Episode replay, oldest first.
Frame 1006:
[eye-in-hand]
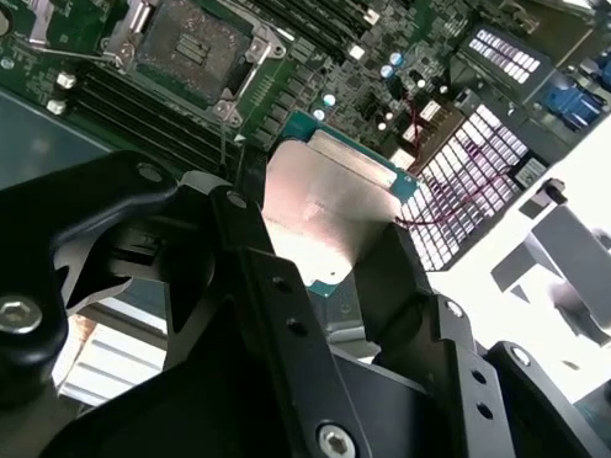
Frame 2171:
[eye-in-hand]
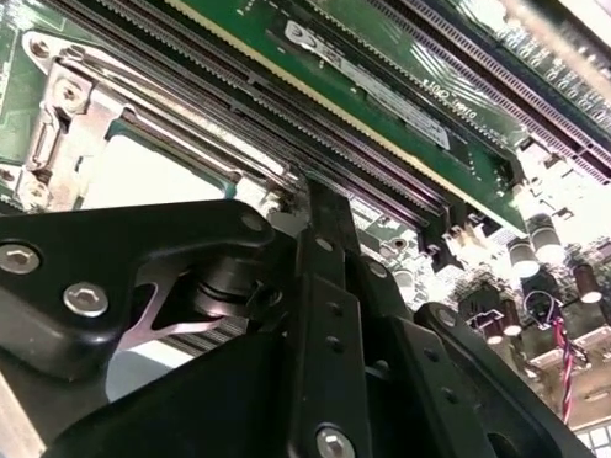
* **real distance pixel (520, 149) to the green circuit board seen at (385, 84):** 1.9 inches
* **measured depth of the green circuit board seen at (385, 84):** 4.8 inches
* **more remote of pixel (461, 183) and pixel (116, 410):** pixel (461, 183)
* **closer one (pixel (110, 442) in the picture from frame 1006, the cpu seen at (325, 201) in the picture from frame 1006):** pixel (110, 442) in the picture from frame 1006
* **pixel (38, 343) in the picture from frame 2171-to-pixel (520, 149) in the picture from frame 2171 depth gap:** 3.0 inches
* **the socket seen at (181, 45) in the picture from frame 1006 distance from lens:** 12.2 inches
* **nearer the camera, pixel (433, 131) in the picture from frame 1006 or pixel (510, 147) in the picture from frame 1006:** pixel (510, 147) in the picture from frame 1006
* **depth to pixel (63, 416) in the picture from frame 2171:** 2.5 inches
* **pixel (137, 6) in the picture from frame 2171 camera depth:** 4.7 inches
